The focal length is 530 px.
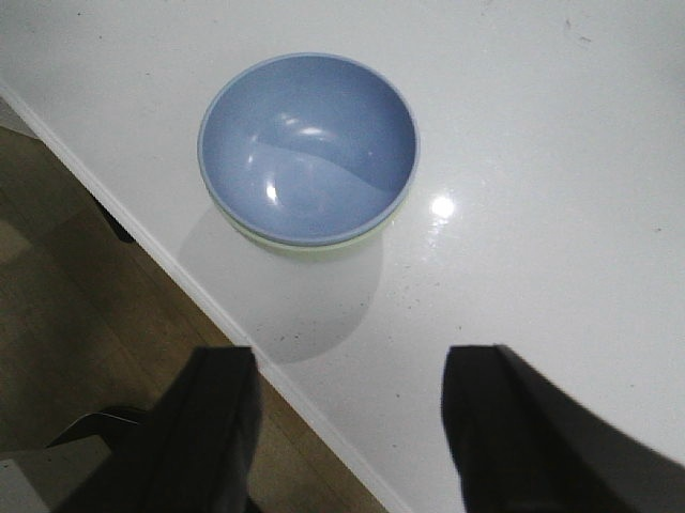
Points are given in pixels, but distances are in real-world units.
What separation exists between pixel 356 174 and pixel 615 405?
220 mm

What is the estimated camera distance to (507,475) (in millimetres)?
78

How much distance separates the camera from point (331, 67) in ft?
1.145

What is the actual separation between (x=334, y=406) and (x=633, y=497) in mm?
267

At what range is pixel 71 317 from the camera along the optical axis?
1209 mm

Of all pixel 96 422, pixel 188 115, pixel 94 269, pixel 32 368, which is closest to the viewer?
pixel 188 115

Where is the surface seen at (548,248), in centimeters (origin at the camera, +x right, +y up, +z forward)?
(14.8, -0.3, 37.4)

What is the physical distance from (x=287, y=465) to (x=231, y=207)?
84.1 cm

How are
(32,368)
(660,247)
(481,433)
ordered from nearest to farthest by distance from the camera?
(481,433) < (660,247) < (32,368)

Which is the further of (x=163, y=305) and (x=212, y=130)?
(x=163, y=305)

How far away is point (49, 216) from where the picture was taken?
132.0 cm

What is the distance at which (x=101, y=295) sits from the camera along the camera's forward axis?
4.044ft

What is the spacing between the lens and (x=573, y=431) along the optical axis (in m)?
0.078

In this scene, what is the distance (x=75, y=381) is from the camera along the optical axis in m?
1.148

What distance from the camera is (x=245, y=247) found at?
36.6cm

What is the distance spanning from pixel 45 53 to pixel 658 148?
1.646ft

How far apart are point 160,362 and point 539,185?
0.992 m

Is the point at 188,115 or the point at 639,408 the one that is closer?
the point at 639,408

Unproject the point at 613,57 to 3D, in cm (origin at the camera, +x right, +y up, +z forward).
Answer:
(24.0, 16.3, 46.4)

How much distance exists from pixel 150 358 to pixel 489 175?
985 millimetres

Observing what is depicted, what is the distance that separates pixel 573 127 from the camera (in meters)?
0.426

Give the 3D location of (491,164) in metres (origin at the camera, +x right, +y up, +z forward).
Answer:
(0.117, 0.062, 0.406)

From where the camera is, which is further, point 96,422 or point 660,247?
point 96,422
